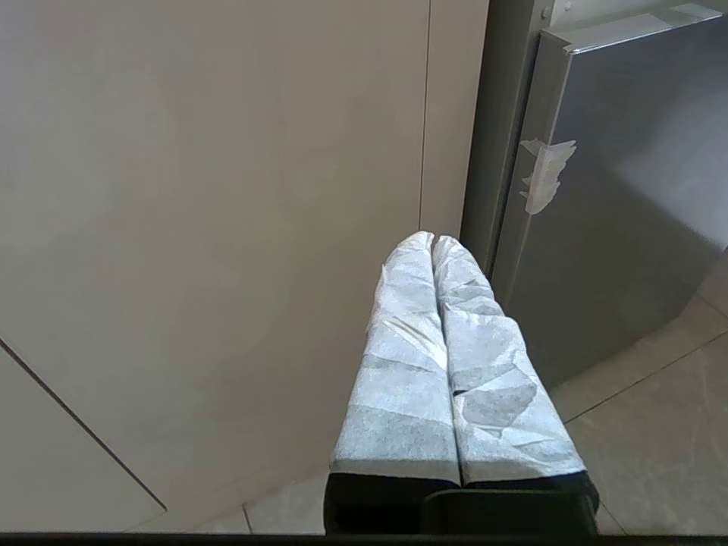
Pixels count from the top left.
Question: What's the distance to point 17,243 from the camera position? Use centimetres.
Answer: It's roughly 43.1cm from the lens.

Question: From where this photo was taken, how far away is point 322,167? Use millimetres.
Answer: 523mm from the camera.

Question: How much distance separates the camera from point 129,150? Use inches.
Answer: Its depth is about 16.6in.

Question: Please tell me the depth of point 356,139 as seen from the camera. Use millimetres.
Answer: The camera is 520mm from point 356,139.

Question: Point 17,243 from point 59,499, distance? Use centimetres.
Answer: Close to 44.7cm.

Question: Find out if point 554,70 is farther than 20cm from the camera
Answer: Yes

